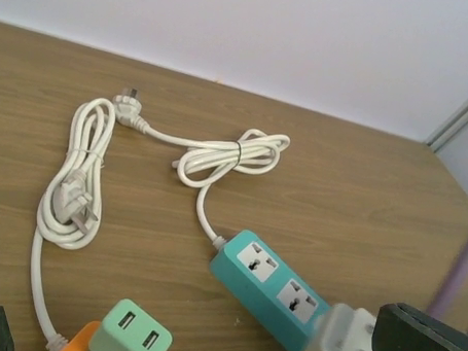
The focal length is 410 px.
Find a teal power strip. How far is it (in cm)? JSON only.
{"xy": [274, 293], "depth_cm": 35.6}
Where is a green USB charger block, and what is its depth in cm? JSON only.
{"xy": [130, 342], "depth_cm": 22.9}
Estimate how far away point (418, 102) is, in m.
0.79
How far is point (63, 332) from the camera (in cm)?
29.1
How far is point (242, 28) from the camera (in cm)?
60.4
